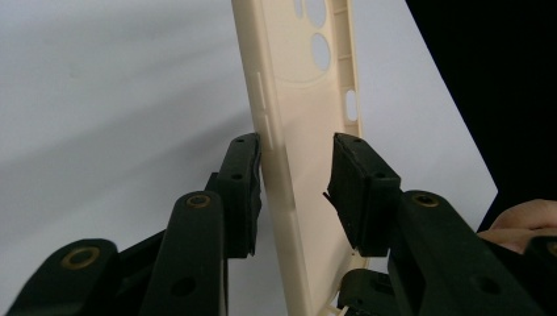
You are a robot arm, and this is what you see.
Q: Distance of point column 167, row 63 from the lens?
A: 19.5cm
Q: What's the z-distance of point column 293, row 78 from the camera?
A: 15.5cm
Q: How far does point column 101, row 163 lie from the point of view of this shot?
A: 16.3cm
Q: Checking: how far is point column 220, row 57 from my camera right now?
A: 21.9cm
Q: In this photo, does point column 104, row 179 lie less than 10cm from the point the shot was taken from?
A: No
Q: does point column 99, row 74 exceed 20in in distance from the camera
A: No
